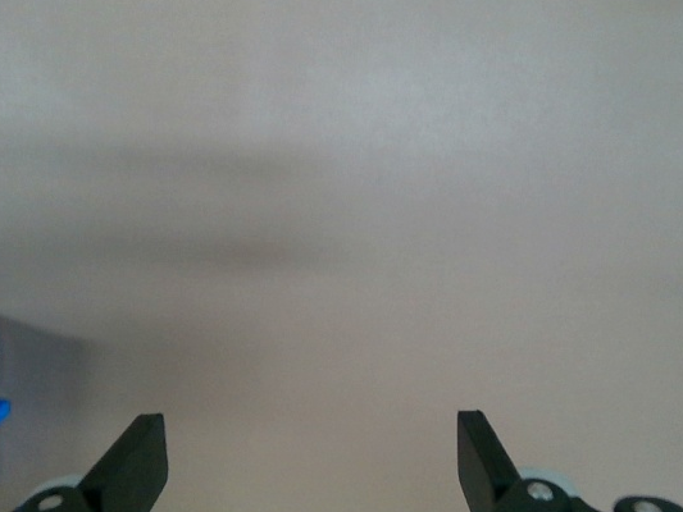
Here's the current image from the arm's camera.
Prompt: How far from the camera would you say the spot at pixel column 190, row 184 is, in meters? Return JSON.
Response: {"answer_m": 0.565}

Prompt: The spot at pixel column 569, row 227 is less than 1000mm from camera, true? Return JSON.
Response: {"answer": true}

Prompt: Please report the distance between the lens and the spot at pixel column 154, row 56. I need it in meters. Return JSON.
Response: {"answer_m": 0.527}

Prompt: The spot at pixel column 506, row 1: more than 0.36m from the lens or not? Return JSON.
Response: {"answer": true}

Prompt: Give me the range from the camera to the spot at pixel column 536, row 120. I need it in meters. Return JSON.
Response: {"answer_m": 0.555}

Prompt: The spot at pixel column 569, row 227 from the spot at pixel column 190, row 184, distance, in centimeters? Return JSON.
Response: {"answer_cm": 44.9}

